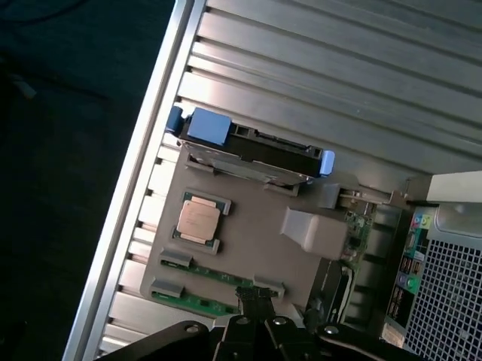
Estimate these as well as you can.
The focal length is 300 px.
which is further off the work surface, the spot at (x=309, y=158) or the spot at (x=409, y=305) The spot at (x=309, y=158)
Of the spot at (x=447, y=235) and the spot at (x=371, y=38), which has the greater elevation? The spot at (x=447, y=235)
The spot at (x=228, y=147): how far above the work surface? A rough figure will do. 16 centimetres
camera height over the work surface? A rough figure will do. 36 centimetres
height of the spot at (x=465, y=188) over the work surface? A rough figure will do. 11 centimetres
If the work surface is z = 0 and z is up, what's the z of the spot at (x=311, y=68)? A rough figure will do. 0 centimetres
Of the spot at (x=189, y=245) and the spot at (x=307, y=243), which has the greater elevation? The spot at (x=307, y=243)
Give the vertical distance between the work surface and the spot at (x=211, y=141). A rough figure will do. 16 centimetres
